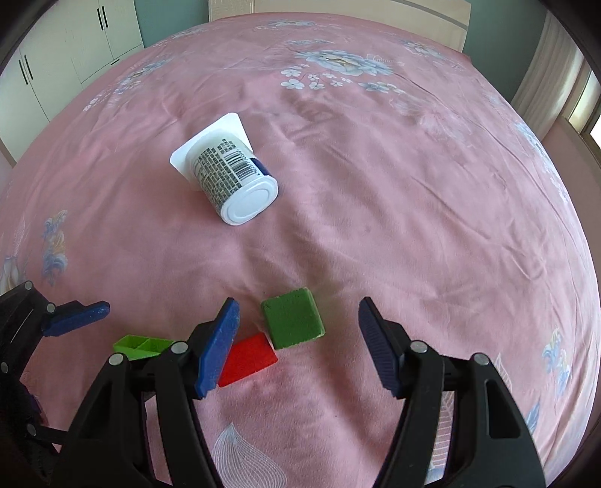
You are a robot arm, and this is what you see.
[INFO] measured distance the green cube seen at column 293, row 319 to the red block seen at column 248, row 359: 3.6 centimetres
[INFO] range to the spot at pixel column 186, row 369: 6.7 centimetres
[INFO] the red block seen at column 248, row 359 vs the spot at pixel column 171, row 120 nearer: the red block seen at column 248, row 359
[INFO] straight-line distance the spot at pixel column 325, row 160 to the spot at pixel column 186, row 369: 19.5 centimetres
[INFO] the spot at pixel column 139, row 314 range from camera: 13.9 centimetres
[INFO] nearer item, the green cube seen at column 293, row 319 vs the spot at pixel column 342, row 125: the green cube seen at column 293, row 319
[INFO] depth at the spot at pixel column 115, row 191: 19.2 centimetres
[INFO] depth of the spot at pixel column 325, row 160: 20.3 centimetres
